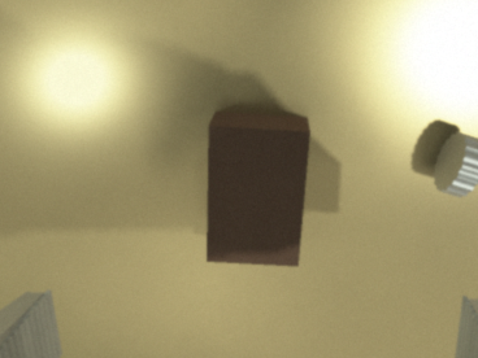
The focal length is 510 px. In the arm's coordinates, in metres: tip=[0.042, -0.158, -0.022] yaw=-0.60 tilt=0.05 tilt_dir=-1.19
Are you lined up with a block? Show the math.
Block: pixel (256, 188)
Where the gripper would land: (262, 231)
Offset right in the picture ≈ -0.002 m
Offset up in the picture ≈ 0.015 m
Picture right, in the arm's axes = (cos(yaw), sin(yaw)) = (cos(-0.60), sin(-0.60)) = (0.825, -0.565)
Picture up, in the arm's axes = (-sin(yaw), cos(yaw)) = (0.565, 0.825)
Move = offset right × picture right + offset up × picture up = -0.002 × (0.825, -0.565) + 0.015 × (0.565, 0.825) = (0.007, 0.014) m
Target = tip + move = (0.042, -0.158) + (0.007, 0.014) = (0.049, -0.144) m
Distance to move = √(0.007² + 0.014²) = 0.016 m
Lined up (within 0.02 m)? 0.016 < 0.02, so yes
